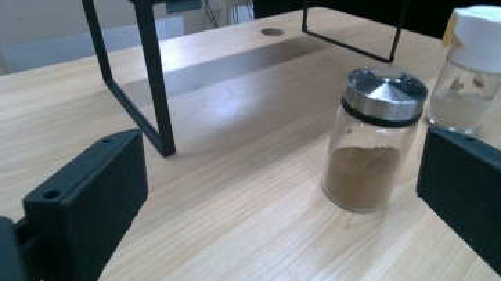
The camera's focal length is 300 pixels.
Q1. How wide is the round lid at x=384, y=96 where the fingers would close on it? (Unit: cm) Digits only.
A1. 5.3

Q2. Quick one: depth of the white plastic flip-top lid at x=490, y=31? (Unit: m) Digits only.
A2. 0.286

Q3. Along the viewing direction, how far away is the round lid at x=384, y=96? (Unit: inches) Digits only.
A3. 8.4

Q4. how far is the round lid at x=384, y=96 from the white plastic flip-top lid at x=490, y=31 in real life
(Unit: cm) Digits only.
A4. 16.9

